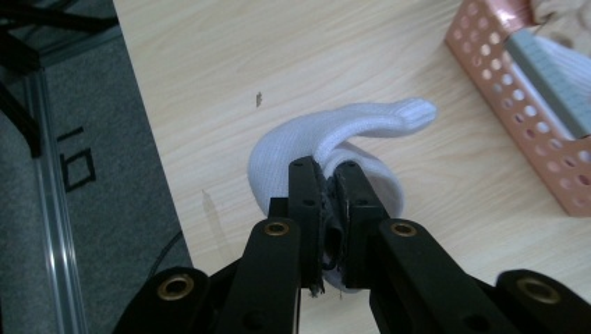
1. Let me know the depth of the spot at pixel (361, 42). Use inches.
11.9
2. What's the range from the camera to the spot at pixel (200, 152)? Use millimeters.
291
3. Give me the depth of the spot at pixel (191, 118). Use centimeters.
30.1
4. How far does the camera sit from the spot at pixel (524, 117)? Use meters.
0.237
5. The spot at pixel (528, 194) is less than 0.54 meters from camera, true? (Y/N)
Y
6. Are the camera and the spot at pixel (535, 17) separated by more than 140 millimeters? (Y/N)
Y
